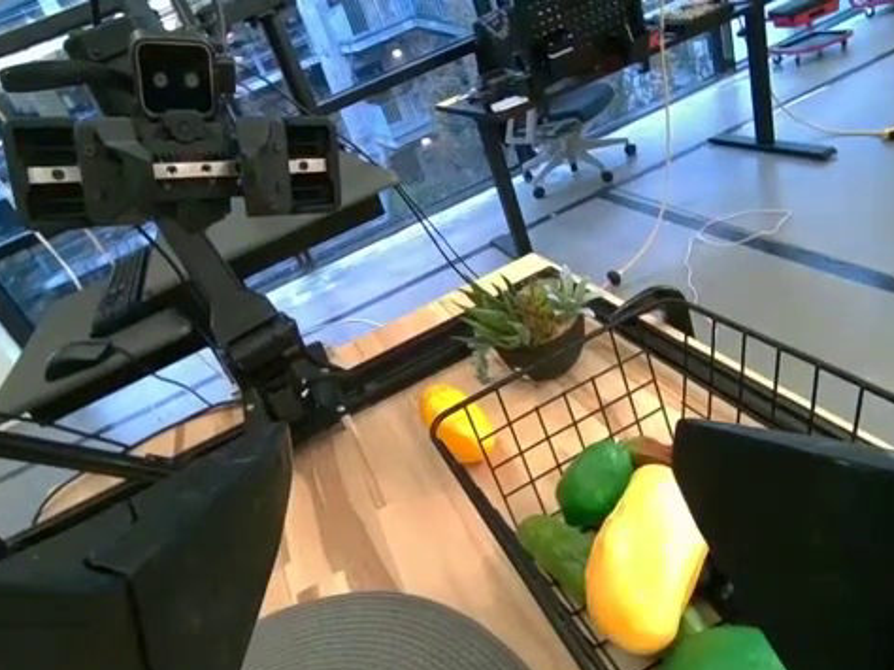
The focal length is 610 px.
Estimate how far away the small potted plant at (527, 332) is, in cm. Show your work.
Physical span: about 9.6 cm
Edge pixels: (520, 284), (534, 378)
Span in the image = sqrt((534 - 520)^2 + (378 - 284)^2) = 95 px
Distance = focal length * physical span / span in the image = 610 * 9.6 / 95 = 61.6 cm
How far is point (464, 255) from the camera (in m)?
3.186
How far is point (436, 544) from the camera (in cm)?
50.9
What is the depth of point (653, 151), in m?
3.592
